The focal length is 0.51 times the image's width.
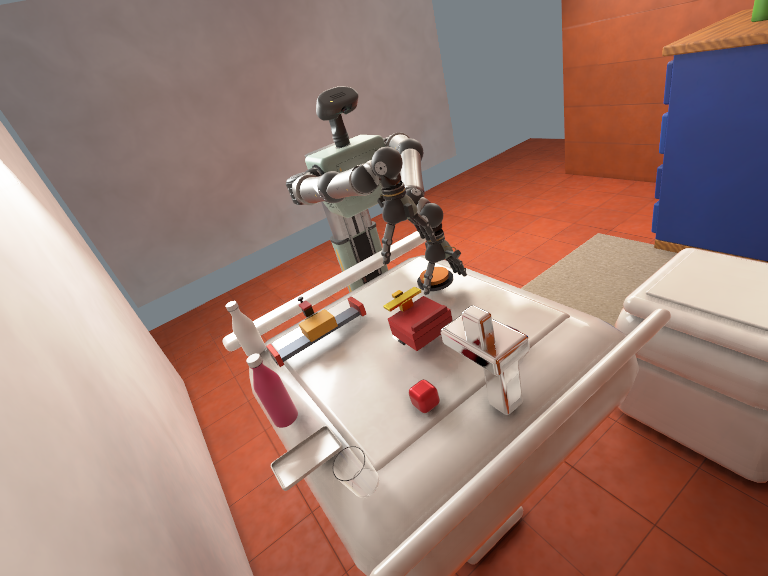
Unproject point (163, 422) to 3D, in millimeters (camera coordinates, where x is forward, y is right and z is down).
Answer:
(1683, -916, 558)

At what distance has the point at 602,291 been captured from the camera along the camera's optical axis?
255.5 centimetres

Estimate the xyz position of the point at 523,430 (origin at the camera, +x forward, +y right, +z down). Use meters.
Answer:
(0.921, 0.317, 0.324)

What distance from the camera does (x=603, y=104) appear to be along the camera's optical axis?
370.4cm

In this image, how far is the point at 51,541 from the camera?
0.614 metres

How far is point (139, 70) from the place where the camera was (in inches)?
143.68

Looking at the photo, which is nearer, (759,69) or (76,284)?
(76,284)

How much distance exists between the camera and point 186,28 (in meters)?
3.746

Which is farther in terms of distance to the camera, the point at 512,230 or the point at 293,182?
the point at 512,230

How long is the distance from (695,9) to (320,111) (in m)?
3.116

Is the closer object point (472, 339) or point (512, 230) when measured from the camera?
point (472, 339)

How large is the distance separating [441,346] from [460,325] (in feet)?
0.756

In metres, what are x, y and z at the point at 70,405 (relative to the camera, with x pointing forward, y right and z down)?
(0.941, -0.728, 0.273)

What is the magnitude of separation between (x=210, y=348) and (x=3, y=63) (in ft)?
9.027

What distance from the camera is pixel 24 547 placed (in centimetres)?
55.5

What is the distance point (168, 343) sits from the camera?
3.448m

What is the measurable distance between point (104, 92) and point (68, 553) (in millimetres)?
4119

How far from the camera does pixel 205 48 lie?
3.874 meters

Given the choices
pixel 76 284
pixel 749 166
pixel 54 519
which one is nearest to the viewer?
pixel 54 519

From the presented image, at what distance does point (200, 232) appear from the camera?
435.4cm

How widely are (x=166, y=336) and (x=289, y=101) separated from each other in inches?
109.08

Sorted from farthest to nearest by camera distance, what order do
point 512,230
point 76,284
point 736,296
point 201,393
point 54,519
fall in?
point 512,230
point 201,393
point 76,284
point 736,296
point 54,519

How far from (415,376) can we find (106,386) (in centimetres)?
96.3
